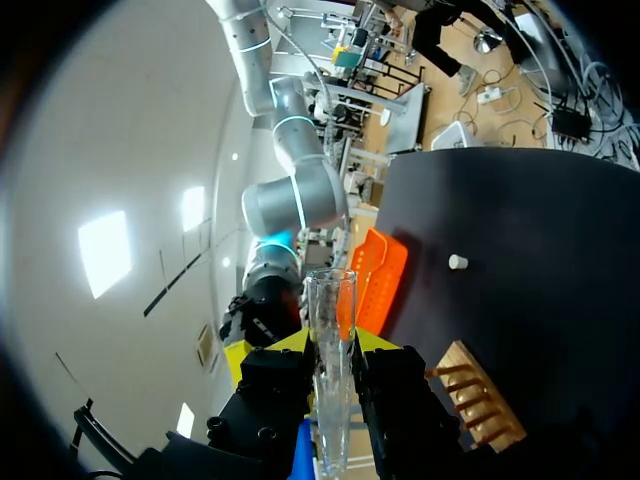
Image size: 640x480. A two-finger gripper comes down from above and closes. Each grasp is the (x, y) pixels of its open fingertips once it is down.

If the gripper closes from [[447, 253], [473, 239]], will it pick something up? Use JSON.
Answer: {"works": false, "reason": "misses"}

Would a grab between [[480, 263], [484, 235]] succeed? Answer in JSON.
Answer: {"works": false, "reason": "misses"}

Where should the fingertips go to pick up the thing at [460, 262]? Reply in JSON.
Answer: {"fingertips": [[459, 276], [464, 250]]}

